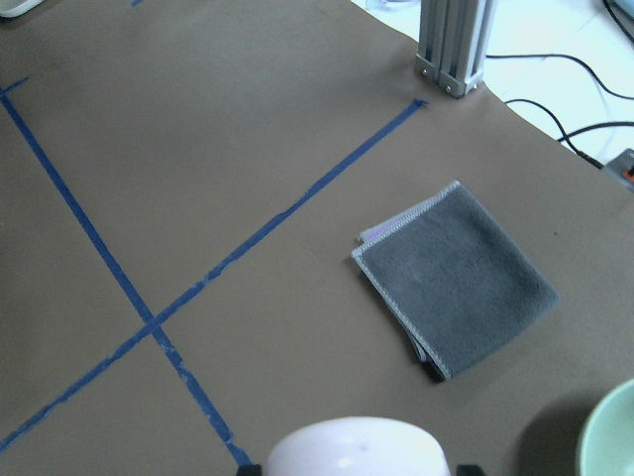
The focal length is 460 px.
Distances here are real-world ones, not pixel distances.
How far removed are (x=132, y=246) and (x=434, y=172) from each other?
30.9cm

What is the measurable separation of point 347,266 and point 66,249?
11.41 inches

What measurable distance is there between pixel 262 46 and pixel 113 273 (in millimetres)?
315

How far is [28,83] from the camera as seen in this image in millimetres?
587

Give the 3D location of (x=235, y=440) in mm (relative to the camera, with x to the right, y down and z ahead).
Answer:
(-67, 165, 369)

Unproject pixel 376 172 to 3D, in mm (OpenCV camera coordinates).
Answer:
(58, -64, 456)

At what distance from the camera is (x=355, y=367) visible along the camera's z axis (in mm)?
380

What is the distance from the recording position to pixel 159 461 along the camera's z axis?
37.1cm

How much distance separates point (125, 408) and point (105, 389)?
2.7 centimetres

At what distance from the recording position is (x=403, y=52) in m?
0.516

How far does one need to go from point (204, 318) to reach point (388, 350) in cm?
16.7

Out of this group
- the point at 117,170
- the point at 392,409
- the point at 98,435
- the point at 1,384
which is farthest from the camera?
the point at 117,170

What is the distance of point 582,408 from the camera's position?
341mm

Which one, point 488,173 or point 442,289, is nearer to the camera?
point 442,289

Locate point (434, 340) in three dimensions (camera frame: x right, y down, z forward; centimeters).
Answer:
(9.2, 8.3, 36.4)

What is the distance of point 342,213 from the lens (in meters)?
0.442

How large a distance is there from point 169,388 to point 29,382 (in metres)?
0.137

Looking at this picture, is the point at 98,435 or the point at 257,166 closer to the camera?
the point at 98,435

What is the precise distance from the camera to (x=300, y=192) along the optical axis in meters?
0.459

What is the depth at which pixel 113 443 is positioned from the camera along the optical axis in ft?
1.252

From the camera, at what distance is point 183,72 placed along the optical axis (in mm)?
554

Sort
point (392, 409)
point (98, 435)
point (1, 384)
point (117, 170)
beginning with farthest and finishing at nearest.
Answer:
point (117, 170) → point (1, 384) → point (98, 435) → point (392, 409)

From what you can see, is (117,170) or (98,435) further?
(117,170)
